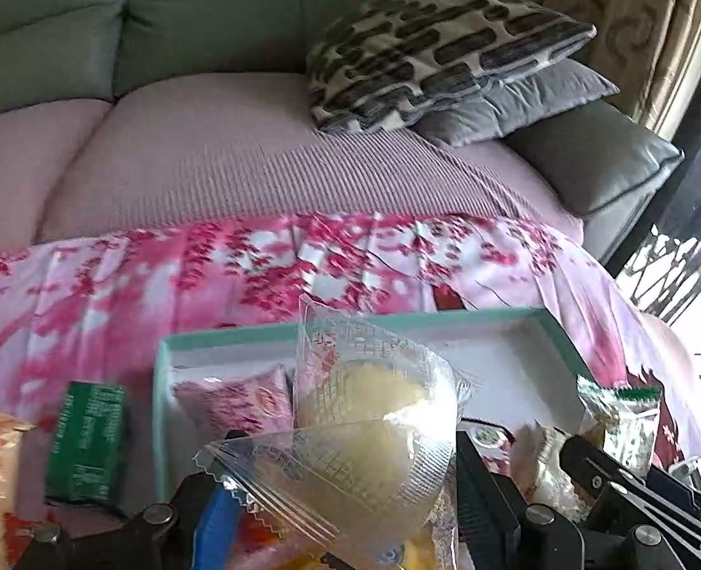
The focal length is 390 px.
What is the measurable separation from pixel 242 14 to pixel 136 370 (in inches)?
31.99

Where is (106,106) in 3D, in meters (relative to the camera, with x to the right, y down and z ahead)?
(-0.519, -0.410, 0.672)

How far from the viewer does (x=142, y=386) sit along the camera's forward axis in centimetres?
21.0

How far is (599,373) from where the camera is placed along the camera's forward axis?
0.957ft

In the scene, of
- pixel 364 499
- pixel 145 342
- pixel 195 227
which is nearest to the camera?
pixel 364 499

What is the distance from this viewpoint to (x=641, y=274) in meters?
1.255

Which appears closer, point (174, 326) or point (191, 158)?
point (174, 326)

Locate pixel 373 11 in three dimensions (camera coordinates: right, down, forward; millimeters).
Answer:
(38, -445, 520)

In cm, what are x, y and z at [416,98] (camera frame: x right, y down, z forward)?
(8.8, -25.4, 48.5)

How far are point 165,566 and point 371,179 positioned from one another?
42.5 cm

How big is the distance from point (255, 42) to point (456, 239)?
66.4 cm

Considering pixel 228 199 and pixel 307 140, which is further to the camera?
pixel 307 140

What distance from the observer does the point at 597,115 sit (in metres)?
0.563

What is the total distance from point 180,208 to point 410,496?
13.75 inches

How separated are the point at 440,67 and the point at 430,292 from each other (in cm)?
33.1

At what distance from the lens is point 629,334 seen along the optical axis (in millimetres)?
347

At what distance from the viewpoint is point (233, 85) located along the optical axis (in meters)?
0.633

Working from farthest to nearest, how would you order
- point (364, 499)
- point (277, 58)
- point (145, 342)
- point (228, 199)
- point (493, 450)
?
point (277, 58) > point (228, 199) > point (145, 342) > point (493, 450) > point (364, 499)

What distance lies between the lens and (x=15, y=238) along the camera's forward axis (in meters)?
0.328

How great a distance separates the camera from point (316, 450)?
0.292 feet

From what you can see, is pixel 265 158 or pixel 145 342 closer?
pixel 145 342

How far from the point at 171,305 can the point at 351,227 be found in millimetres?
182

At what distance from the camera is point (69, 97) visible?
2.056 ft
